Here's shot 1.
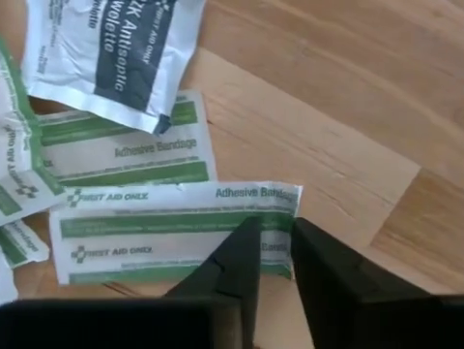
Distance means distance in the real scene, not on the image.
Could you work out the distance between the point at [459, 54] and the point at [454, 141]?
2.2 cm
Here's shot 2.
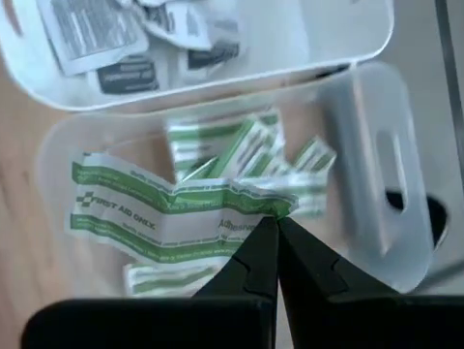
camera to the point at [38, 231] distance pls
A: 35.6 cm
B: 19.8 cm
B
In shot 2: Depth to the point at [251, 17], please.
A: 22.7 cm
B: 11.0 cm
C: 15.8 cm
A
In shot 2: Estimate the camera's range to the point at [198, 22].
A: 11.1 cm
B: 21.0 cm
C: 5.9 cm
B
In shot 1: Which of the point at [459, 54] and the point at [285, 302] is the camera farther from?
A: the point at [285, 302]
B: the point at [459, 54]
A
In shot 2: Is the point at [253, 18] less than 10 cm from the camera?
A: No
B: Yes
A
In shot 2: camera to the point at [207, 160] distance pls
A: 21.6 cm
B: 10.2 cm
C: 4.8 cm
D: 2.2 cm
A
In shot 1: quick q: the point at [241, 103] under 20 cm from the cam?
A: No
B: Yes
B
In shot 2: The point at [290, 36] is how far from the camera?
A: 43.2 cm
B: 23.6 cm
B
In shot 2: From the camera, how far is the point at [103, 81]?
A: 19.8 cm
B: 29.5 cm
A
